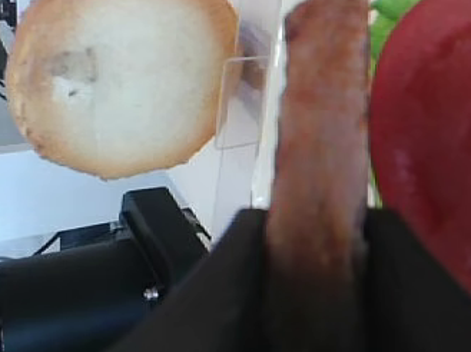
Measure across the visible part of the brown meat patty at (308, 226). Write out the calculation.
True size ≈ 1.4 cm
Edge pixels: (266, 227), (363, 226)
Size in pixels = √((363 − 266)² + (227 − 226)²) = 97 px
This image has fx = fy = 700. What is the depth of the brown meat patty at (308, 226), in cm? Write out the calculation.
Depth = focal length × true size ÷ size in pixels = 700 × 1.4 ÷ 97 = 10.1 cm
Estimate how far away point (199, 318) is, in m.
0.08
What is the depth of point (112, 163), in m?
0.29
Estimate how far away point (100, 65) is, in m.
0.28
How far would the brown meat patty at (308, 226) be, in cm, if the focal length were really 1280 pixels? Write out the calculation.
Depth = focal length × true size ÷ size in pixels = 1280 × 1.4 ÷ 97 = 18.5 cm
